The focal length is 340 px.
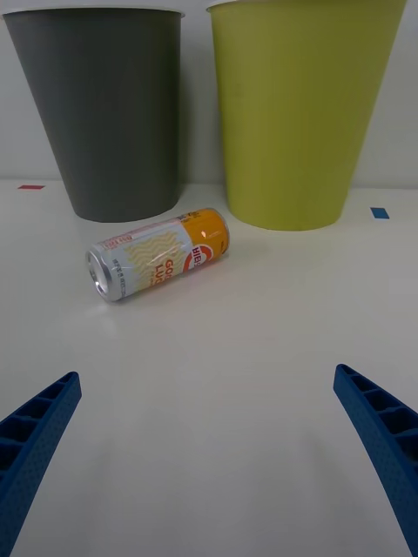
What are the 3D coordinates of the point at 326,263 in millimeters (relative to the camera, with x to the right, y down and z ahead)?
(124, -17, 355)

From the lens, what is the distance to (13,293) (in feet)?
1.064

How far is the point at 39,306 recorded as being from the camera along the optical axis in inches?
12.05

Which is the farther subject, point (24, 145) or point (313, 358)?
point (24, 145)

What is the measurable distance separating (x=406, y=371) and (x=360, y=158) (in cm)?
39.7

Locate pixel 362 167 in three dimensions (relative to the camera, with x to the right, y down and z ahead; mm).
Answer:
(243, -176, 532)

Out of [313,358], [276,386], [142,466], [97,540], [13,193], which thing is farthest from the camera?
[13,193]

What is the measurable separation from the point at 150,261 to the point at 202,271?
6.8 cm

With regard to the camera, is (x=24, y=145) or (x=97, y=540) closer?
(x=97, y=540)

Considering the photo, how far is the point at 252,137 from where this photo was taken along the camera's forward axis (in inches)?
14.63

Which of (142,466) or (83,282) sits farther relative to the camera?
(83,282)

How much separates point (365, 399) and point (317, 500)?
84 mm

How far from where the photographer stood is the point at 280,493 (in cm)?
17.0

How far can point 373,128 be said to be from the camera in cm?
49.7

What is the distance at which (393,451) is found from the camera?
96mm

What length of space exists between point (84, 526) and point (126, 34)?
392 millimetres

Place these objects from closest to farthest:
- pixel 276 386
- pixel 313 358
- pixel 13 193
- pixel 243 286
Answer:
pixel 276 386 → pixel 313 358 → pixel 243 286 → pixel 13 193

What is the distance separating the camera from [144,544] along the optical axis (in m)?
0.154

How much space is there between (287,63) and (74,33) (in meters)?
0.200

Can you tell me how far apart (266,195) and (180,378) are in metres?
0.253

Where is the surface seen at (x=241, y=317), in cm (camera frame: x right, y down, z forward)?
(2.8, 3.2, 28.7)

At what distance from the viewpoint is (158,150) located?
0.429 m

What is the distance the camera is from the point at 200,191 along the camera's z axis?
0.548m
